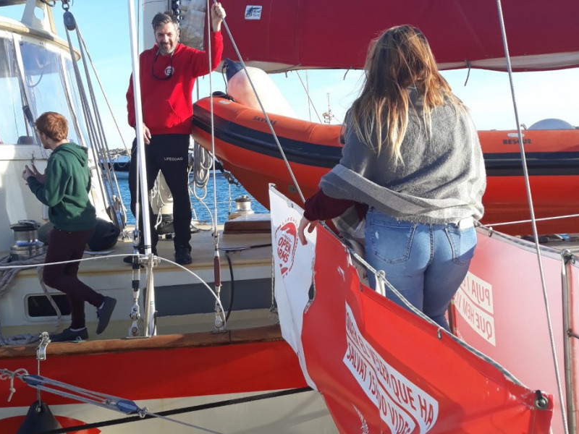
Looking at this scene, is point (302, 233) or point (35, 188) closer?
point (302, 233)

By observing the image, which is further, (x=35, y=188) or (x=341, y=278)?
(x=35, y=188)

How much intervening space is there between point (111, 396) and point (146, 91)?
6.25 ft

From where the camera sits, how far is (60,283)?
320 centimetres

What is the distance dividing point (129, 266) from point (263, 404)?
1197 mm

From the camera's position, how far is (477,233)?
7.44 feet

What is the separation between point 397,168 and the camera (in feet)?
5.69

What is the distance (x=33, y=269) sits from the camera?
3535mm

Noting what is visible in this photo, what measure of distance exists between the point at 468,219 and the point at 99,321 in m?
2.25

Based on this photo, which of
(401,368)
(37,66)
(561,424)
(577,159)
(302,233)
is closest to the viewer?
(401,368)

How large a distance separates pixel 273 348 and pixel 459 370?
198 centimetres

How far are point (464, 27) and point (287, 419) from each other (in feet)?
12.5

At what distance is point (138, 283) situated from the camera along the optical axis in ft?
9.65

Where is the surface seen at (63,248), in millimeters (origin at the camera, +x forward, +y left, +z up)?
(3204, 1275, -178)

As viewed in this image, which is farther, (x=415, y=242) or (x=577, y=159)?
(x=577, y=159)

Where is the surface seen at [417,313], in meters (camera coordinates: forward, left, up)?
(1.43, -0.32, -0.24)

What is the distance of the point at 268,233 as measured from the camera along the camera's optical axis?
4578 mm

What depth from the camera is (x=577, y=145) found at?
11.8 ft

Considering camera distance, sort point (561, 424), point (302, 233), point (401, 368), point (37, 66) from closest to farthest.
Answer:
point (401, 368) → point (561, 424) → point (302, 233) → point (37, 66)

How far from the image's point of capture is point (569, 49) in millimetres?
5061

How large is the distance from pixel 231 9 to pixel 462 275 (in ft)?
14.9

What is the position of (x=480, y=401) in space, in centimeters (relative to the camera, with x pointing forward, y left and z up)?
(111, -37, -36)

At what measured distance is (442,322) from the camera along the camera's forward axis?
1977mm
